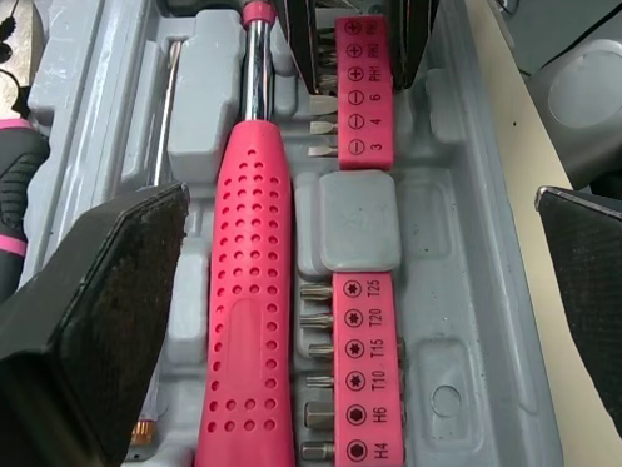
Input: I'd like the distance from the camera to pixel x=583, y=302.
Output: 7.9 centimetres
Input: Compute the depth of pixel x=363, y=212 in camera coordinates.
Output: 13.2 centimetres
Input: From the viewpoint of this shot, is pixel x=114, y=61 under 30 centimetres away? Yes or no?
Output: yes
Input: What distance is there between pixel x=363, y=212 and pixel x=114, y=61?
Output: 9.7 centimetres
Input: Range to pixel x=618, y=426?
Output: 7.1 centimetres
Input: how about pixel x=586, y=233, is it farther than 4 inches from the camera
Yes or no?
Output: no
